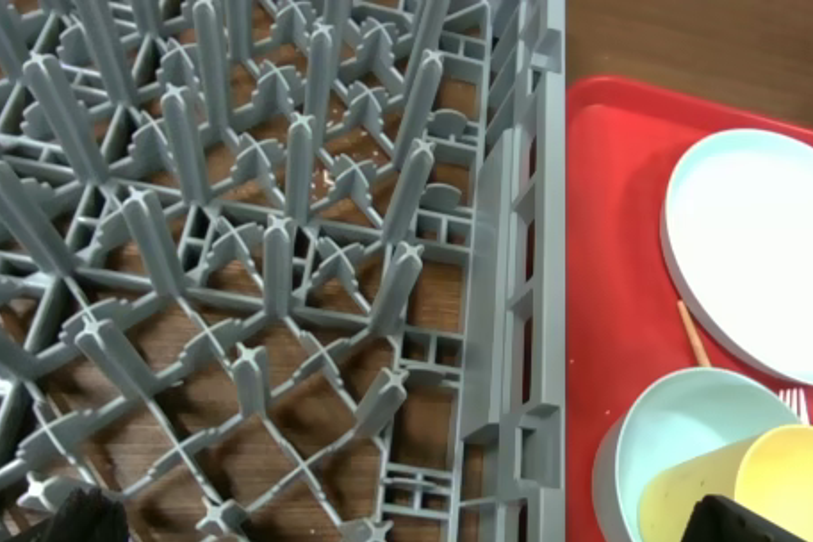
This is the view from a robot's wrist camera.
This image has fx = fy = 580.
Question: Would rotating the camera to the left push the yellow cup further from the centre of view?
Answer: Yes.

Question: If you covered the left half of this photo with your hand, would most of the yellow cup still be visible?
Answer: Yes.

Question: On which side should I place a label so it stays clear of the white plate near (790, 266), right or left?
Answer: Left.

